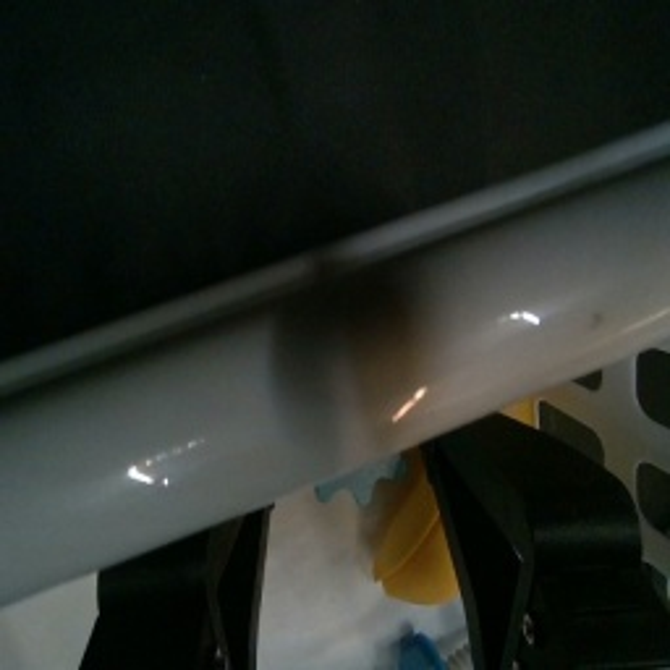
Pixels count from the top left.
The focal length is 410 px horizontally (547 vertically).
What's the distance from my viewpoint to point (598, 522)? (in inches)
Around 2.8in.

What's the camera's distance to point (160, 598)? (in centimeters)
Around 6.9cm.

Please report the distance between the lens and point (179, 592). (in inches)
Around 2.7in.

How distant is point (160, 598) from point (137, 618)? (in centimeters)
Around 0.5cm.

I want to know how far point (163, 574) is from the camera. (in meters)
Around 0.069m.

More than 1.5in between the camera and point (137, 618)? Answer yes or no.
Yes.

